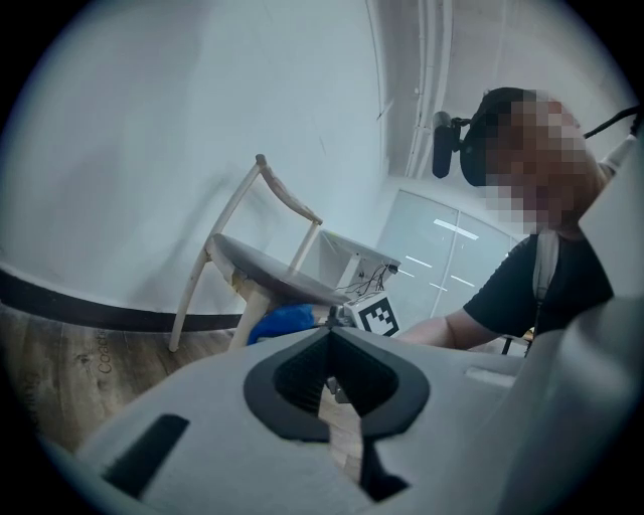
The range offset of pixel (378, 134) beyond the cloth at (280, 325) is four feet.
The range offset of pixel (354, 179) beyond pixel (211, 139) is three feet.
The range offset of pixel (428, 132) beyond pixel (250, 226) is three feet.
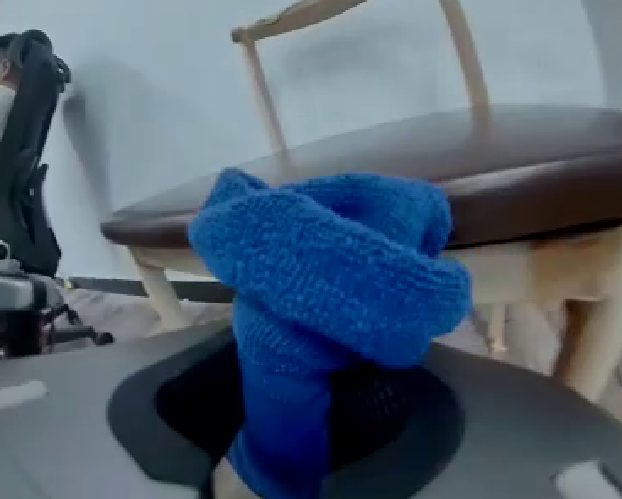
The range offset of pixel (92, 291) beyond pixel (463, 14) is three feet.
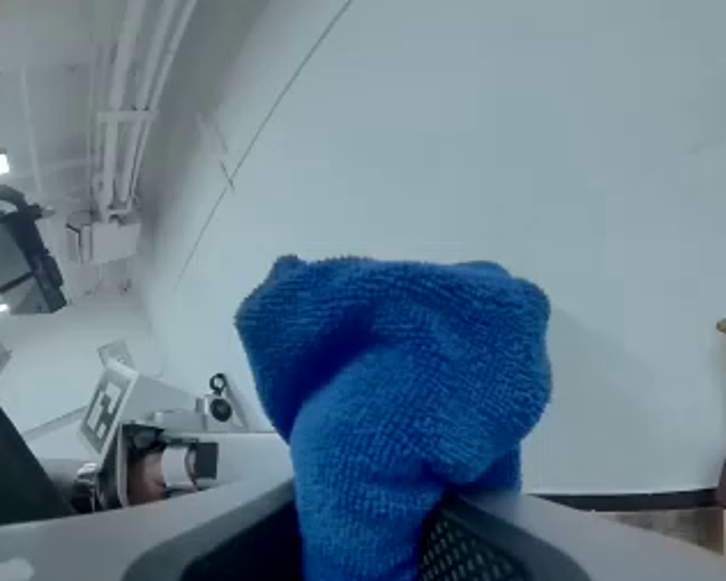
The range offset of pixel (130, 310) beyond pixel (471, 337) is sixteen feet.
